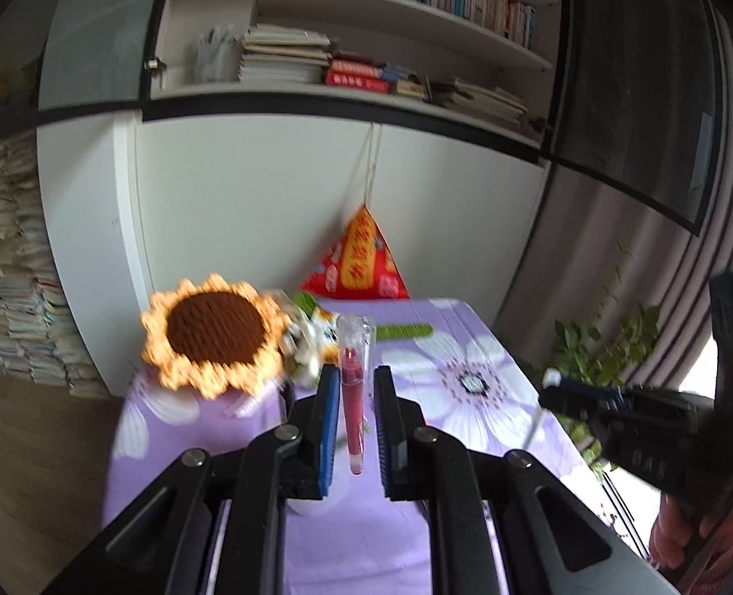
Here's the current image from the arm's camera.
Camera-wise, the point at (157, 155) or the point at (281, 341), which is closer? The point at (281, 341).
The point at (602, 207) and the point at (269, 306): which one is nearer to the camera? The point at (269, 306).
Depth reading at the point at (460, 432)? Roughly 13.7 in.
